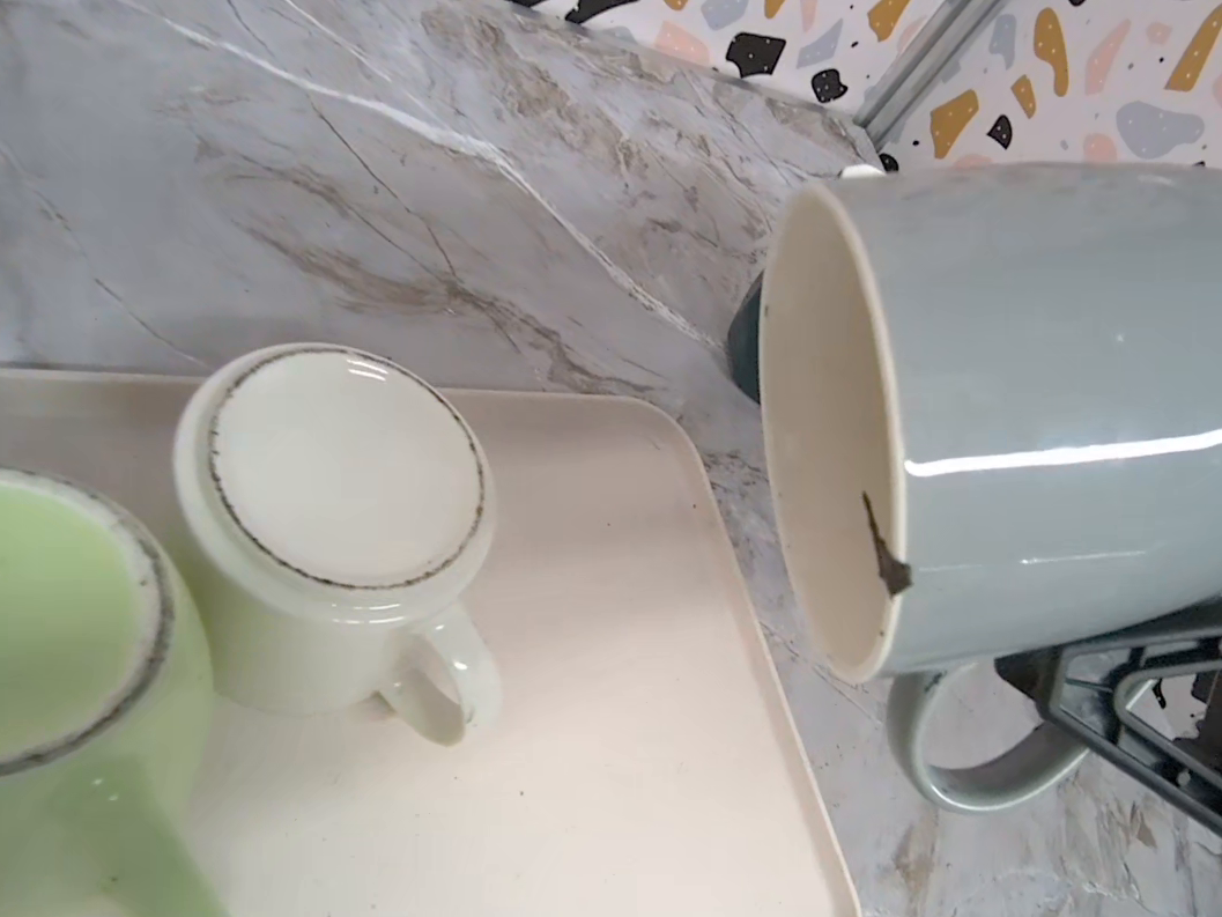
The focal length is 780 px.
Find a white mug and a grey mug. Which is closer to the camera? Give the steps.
White mug: pixel (330, 466), depth: about 20.5 cm
Grey mug: pixel (1100, 379), depth: about 10.7 cm
Depths: 10.7 < 20.5
Answer: grey mug
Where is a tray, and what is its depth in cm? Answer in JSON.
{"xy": [553, 910], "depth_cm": 27.3}
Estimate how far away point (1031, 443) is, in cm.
10.6
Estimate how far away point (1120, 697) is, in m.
0.148
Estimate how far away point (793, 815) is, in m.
0.347
